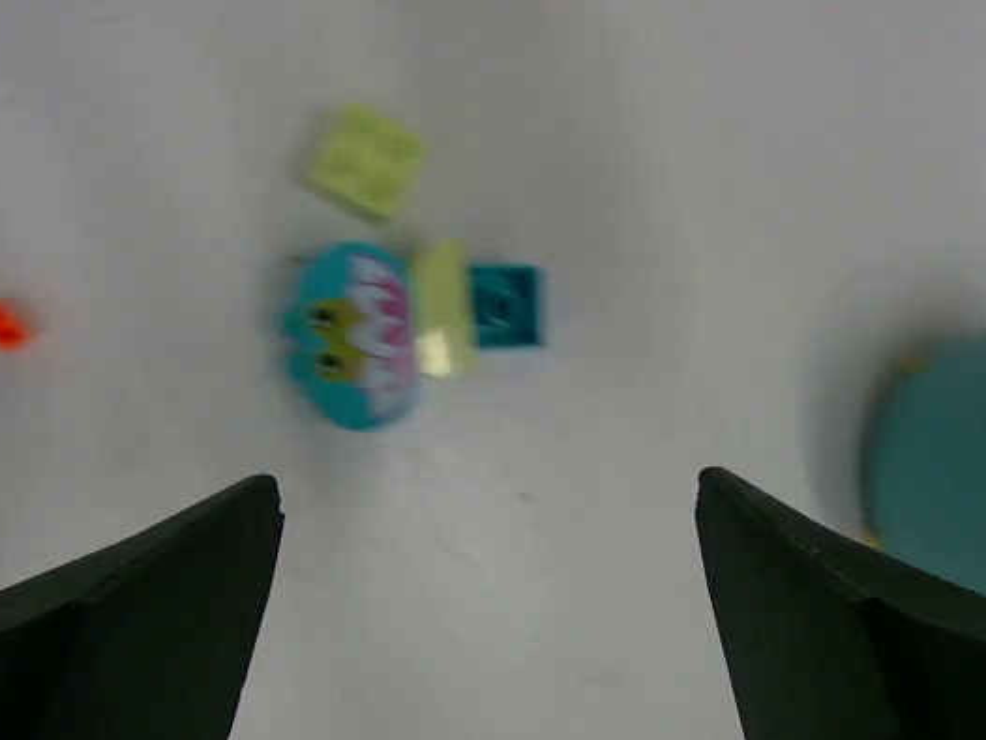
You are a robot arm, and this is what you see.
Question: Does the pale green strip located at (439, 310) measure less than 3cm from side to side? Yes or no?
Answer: yes

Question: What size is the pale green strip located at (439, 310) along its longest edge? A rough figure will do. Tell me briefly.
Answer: About 5cm.

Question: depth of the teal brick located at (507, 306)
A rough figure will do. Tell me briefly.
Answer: 28cm from the camera.

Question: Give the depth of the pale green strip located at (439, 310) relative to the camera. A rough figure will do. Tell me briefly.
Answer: Looks like 26cm.

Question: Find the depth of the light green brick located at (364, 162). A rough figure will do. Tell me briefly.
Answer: About 26cm.

